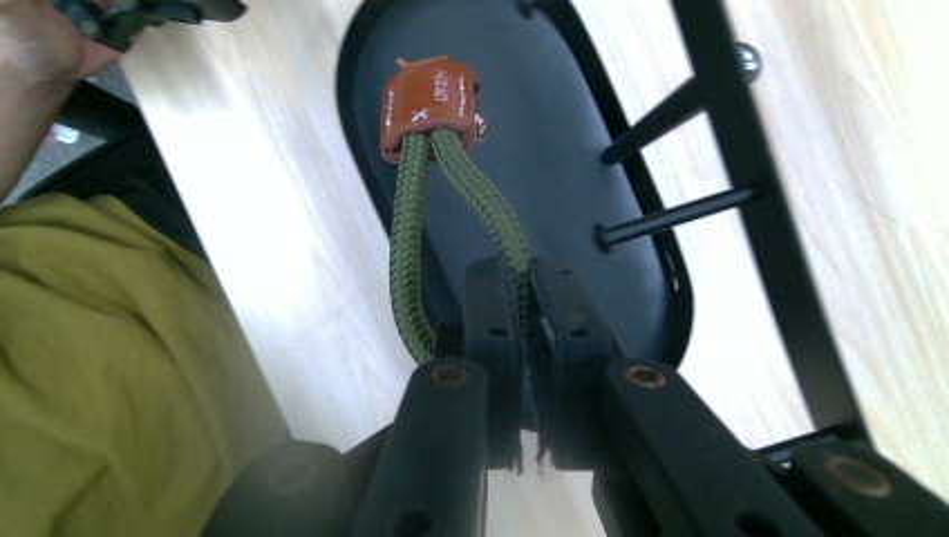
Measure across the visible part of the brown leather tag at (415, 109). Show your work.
Real size ~ 3.0 cm
Edges: (382, 113), (473, 104)
Size in pixels = sqrt((473 - 382)**2 + (113 - 104)**2) = 91 px
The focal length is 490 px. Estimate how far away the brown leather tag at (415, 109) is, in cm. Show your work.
Distance from the camera = focal length * real size / size in pixels = 490 * 3.0 / 91 = 16.2 cm
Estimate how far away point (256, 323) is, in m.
0.335
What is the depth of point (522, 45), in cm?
29.9
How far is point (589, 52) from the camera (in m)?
0.291
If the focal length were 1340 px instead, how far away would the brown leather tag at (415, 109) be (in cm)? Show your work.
Distance from the camera = focal length * real size / size in pixels = 1340 * 3.0 / 91 = 44.2 cm
